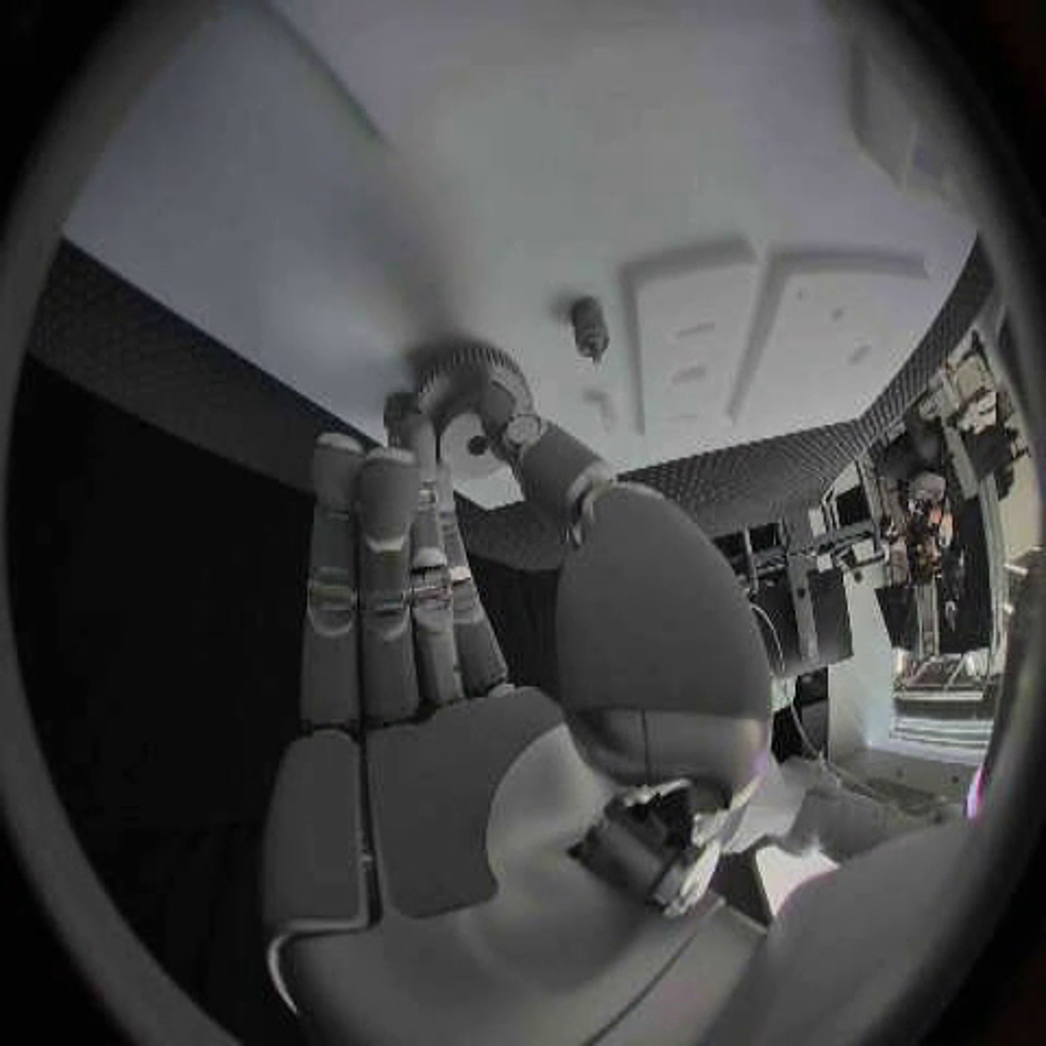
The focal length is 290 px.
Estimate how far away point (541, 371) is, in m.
0.137
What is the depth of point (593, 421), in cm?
17.9
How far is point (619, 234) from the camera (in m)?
0.076
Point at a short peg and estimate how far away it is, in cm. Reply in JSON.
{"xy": [591, 327], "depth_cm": 9.9}
